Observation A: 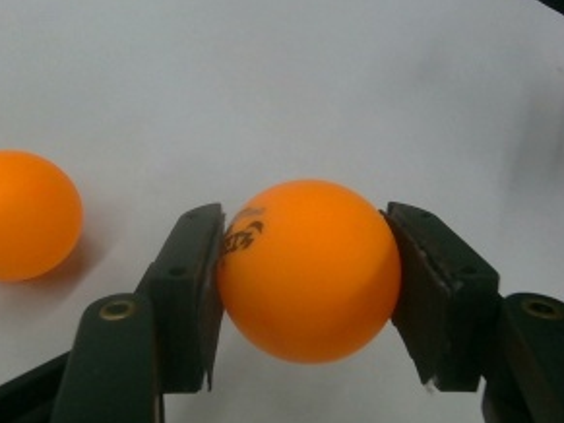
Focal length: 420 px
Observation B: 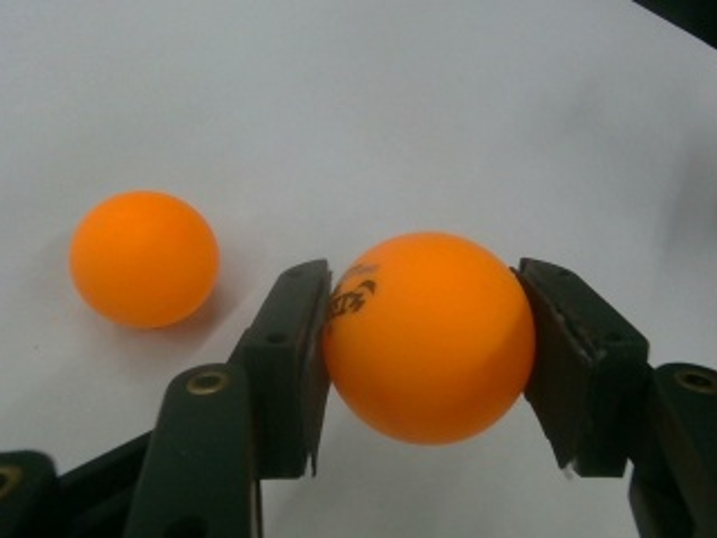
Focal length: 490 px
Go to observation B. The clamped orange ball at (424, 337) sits 6.8 centimeters from the camera.
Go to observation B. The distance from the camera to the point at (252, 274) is 17.3 centimeters.
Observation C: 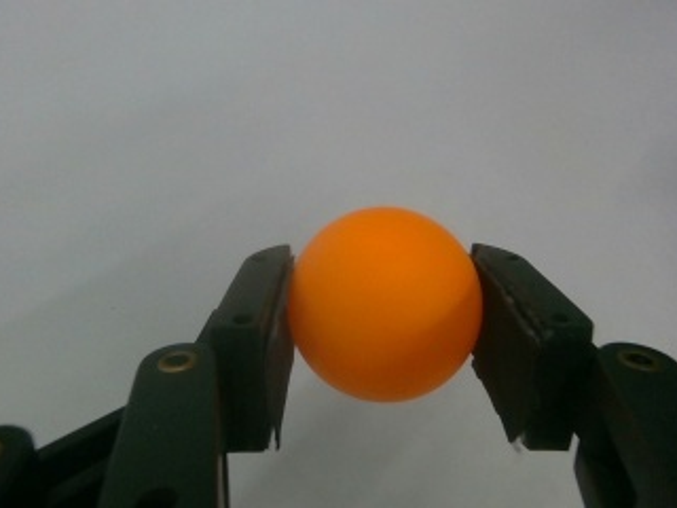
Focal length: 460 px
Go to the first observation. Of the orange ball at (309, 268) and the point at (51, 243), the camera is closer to the orange ball at (309, 268).
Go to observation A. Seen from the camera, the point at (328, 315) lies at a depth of 7.0 centimeters.
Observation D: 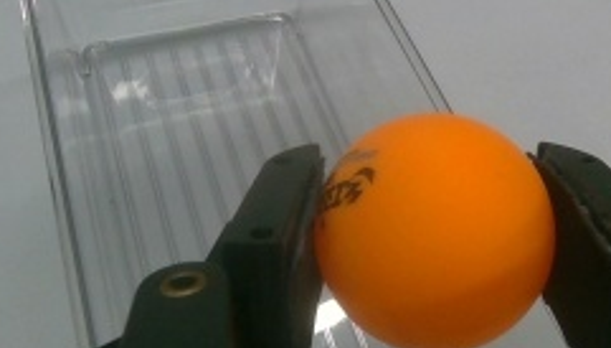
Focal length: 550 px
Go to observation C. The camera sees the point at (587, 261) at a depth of 22.6 centimeters.
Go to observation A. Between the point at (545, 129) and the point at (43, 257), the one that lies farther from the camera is the point at (545, 129).
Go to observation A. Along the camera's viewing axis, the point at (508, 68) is 29.2 centimeters out.
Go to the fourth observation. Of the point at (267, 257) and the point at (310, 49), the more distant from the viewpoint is the point at (310, 49).
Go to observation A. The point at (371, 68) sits 24.9 centimeters from the camera.
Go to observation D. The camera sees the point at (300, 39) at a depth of 25.4 centimeters.
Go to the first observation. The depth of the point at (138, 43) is 20.7 centimeters.
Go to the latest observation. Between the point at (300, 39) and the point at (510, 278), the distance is 20.2 centimeters.
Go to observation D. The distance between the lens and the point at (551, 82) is 25.6 centimeters.
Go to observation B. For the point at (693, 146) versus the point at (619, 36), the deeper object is the point at (619, 36).
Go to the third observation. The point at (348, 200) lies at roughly 21.0 centimeters from the camera.
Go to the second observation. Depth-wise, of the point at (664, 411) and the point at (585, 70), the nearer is the point at (664, 411).
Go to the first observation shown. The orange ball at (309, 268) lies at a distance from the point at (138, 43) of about 18.4 centimeters.
